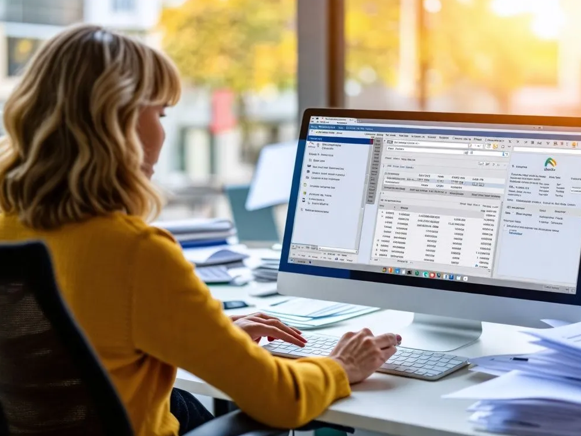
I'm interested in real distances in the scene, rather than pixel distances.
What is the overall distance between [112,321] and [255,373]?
0.20 m

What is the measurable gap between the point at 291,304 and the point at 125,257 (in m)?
0.76

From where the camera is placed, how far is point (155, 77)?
1183 millimetres

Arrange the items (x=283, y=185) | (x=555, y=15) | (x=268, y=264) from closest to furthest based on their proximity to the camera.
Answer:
(x=268, y=264) < (x=283, y=185) < (x=555, y=15)

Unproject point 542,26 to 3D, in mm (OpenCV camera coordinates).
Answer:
(1127, -855, 3586)

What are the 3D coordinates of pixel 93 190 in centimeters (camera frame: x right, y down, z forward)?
(-27, -4, 110)

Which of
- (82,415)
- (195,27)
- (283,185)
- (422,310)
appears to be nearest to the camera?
(82,415)

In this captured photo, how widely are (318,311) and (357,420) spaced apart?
0.56m

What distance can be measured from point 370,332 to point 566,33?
225 cm

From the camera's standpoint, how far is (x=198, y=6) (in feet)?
27.7

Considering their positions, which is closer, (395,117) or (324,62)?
(395,117)

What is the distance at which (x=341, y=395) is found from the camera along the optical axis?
120 cm

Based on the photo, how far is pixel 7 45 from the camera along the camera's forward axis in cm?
652

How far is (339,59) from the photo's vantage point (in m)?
3.48

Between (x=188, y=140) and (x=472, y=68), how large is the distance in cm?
393

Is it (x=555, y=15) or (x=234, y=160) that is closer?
(x=555, y=15)

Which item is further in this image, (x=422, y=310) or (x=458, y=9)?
(x=458, y=9)

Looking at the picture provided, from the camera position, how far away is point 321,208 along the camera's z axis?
156 cm

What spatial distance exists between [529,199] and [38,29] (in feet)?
19.4

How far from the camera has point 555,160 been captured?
138 cm

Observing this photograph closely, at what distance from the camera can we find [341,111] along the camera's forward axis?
1.57 m

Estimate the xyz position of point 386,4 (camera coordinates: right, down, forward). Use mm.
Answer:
(803, -1783, 6737)

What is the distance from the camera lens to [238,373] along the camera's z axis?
108 centimetres
